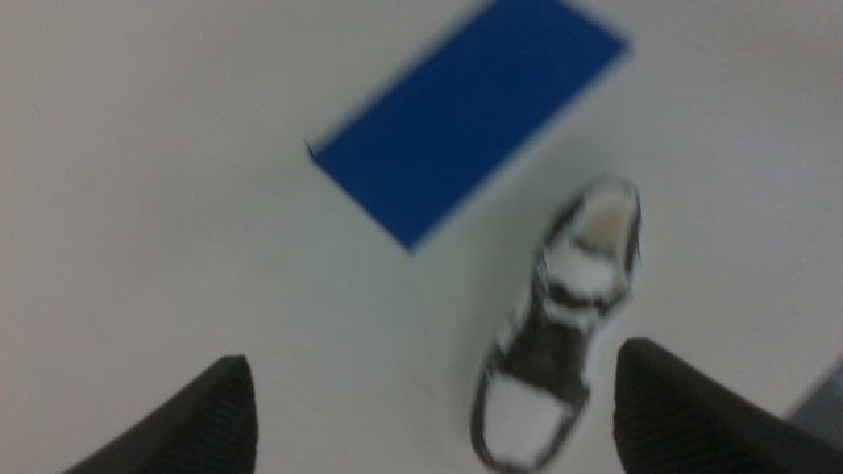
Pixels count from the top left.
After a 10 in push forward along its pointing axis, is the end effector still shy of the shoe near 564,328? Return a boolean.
false
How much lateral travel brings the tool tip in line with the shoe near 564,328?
Should be 6.3 cm to the right.
